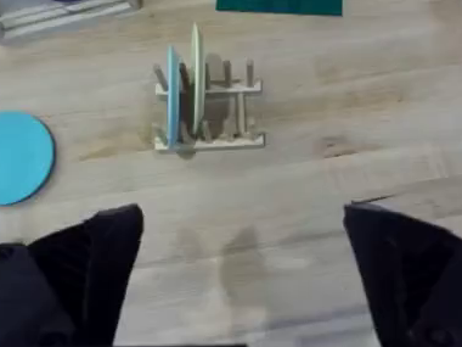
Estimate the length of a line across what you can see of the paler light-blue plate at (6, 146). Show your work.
True span ≈ 11.3 cm
Edges: (5, 111), (5, 203)
Apparent span = 203 − 111 = 92 px
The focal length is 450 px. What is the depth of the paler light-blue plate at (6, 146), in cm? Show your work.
Distance = focal length × true span / apparent span = 450 × 11.3 / 92 = 55.3 cm
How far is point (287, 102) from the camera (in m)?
0.539
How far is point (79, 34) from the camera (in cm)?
56.6
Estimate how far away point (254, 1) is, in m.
0.568
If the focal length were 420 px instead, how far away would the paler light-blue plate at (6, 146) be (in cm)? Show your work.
Distance = focal length × true span / apparent span = 420 × 11.3 / 92 = 51.6 cm
